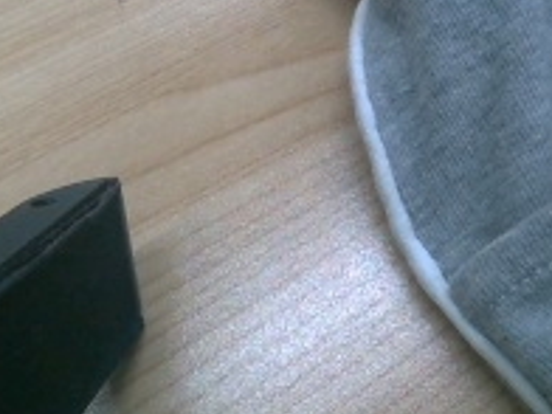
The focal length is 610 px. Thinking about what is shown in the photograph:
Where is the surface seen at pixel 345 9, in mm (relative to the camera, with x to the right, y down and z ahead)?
(14, -39, 121)

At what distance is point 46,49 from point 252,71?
0.129 feet

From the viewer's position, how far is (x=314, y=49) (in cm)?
11.8

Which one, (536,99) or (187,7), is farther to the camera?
(187,7)

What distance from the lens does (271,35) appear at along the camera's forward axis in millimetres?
121

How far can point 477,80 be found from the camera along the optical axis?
0.090 metres

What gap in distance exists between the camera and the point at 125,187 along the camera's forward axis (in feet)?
0.368

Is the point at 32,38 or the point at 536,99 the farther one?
the point at 32,38

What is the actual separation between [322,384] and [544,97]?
5.5 cm

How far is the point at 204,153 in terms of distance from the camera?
0.370 ft

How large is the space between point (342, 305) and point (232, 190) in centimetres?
2.8

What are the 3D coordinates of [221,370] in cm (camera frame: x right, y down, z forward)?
(-0.8, 2.5, 9.7)

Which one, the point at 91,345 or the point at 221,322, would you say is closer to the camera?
the point at 91,345

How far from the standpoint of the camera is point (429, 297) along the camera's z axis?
0.094m

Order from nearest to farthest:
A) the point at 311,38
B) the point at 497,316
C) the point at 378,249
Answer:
the point at 497,316 → the point at 378,249 → the point at 311,38

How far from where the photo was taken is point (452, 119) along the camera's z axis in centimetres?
8.9

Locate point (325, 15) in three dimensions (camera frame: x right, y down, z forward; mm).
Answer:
(10, -38, 121)

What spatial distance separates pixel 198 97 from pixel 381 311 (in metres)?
0.052

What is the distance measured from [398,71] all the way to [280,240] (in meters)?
0.034

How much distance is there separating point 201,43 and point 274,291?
5.2 cm

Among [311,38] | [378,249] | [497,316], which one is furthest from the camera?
[311,38]

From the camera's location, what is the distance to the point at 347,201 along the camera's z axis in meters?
0.105

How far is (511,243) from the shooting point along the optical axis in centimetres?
7.9
